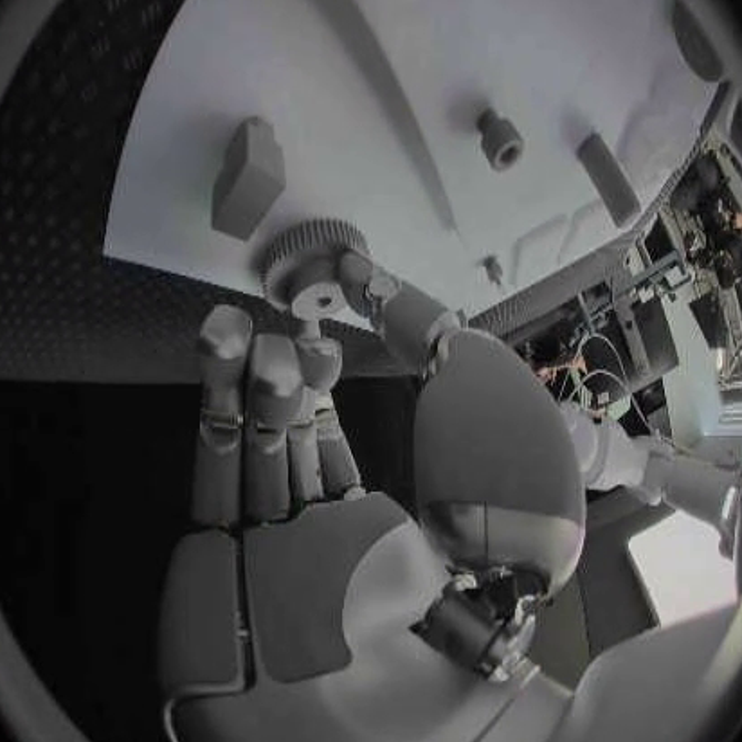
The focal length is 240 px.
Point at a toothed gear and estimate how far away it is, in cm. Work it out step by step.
Position in the image: (310, 244)
Edge pixels: (261, 282), (358, 230)
Span in pixels = sqrt((358 - 261)^2 + (282 - 230)^2) = 110 px
True span: about 5.2 cm
Depth = focal length * true span / span in pixels = 240 * 5.2 / 110 = 11.3 cm
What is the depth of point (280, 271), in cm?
11.0
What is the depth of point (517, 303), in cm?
38.0
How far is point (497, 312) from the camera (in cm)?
39.5
